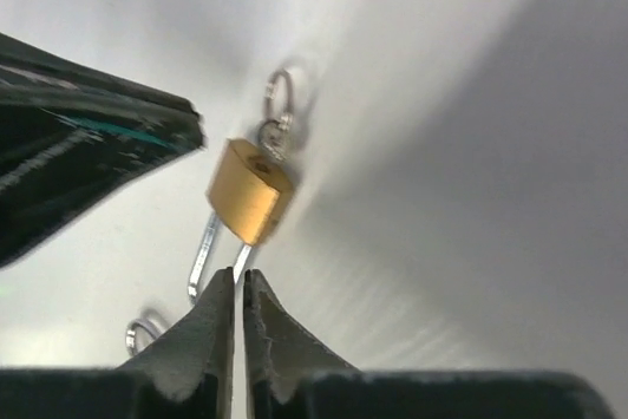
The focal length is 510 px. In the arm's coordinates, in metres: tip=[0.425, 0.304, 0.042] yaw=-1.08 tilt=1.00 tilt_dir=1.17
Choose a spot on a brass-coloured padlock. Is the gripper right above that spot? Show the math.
Brass-coloured padlock: at (250, 192)
Where the gripper would land: (307, 259)
Gap right in the picture ≈ -0.016 m
Gap up in the picture ≈ 0.022 m
Picture right, in the arm's axes = (cos(yaw), sin(yaw)) = (cos(-1.08), sin(-1.08)) = (0.471, -0.882)
Picture up, in the arm's axes = (-sin(yaw), cos(yaw)) = (0.882, 0.471)
Move = gap right * picture right + gap up * picture up = -0.016 * (0.471, -0.882) + 0.022 * (0.882, 0.471) = (0.012, 0.024) m
Target = tip + move = (0.425, 0.304) + (0.012, 0.024) = (0.437, 0.328) m
Distance to move = sqrt(0.012^2 + 0.024^2) = 0.027 m
Lined up (within 0.02 m)? 0.027 >= 0.02, so no
